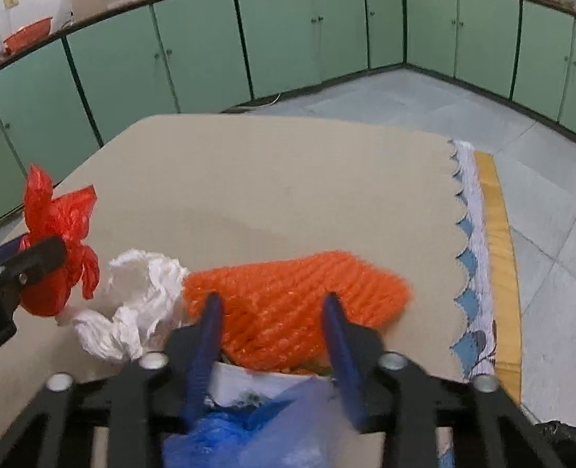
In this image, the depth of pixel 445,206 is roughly 26 cm.
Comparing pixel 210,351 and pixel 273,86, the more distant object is pixel 273,86.
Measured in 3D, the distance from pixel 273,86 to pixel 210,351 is 183 cm.
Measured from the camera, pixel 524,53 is 127 cm away.
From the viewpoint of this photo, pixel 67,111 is 115 cm away.
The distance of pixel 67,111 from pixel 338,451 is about 162 cm.
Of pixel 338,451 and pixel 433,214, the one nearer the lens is pixel 338,451.
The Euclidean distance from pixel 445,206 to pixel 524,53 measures 193 cm.
